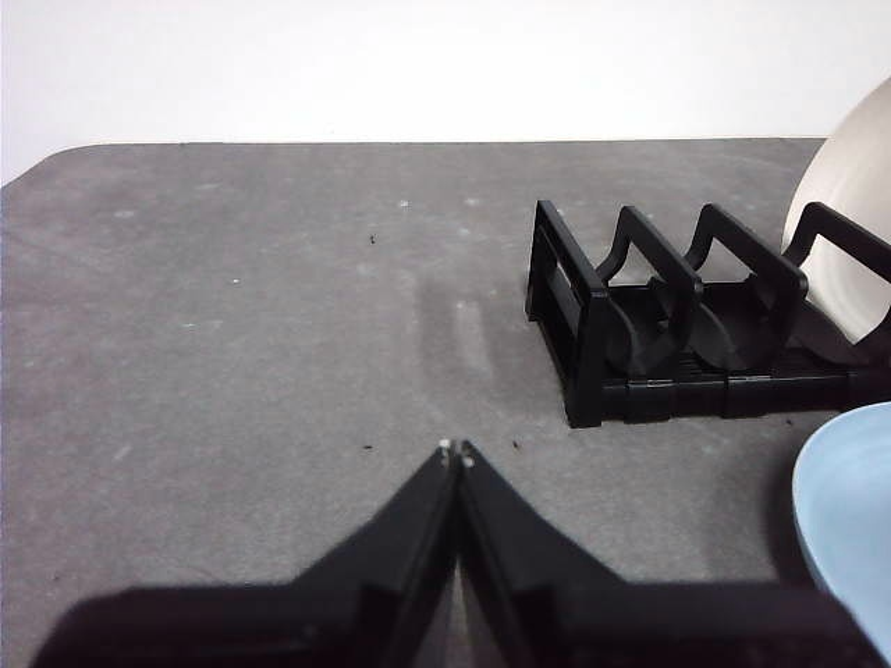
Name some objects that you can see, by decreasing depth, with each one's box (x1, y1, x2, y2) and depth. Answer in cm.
1. white plate: [784, 79, 891, 342]; 41.3 cm
2. black dish rack: [526, 200, 891, 427]; 35.1 cm
3. light blue plate: [792, 402, 891, 662]; 28.5 cm

